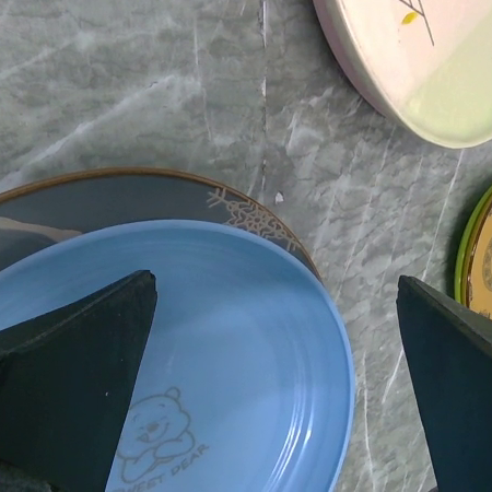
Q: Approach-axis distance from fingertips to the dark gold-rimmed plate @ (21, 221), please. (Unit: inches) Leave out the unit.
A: 0.5
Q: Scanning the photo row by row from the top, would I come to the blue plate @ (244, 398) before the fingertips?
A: no
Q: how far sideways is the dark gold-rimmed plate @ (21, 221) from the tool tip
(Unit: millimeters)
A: 87 to the left
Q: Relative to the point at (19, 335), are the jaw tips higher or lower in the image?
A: higher
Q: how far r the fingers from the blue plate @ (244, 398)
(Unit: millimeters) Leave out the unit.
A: 94
